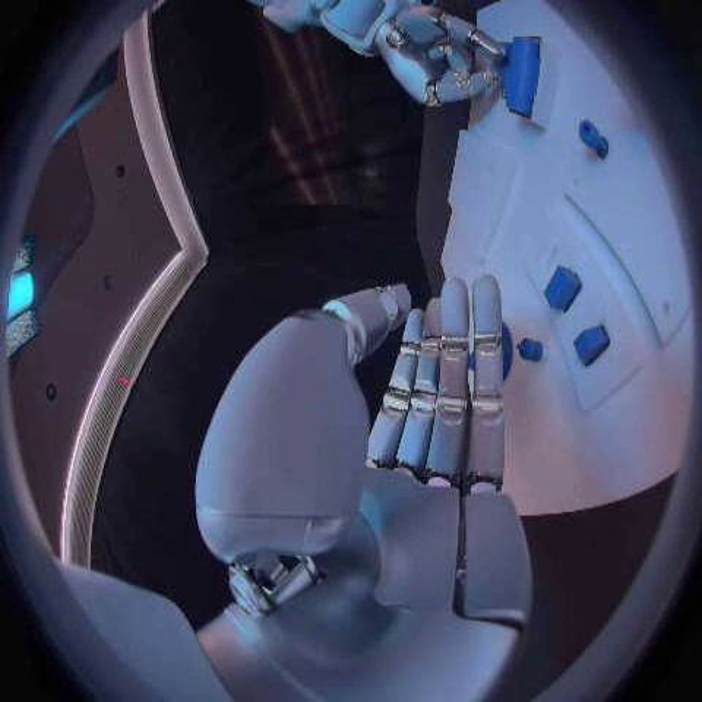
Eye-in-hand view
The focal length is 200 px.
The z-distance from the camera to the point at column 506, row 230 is 0.13 metres.
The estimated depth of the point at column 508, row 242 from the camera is 0.14 metres.
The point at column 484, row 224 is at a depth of 0.17 metres.
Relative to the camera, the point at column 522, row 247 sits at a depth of 0.12 metres.
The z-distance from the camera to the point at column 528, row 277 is 0.12 metres.
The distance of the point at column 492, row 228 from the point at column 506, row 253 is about 0.03 metres.
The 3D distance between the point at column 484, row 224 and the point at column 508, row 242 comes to 0.05 metres.
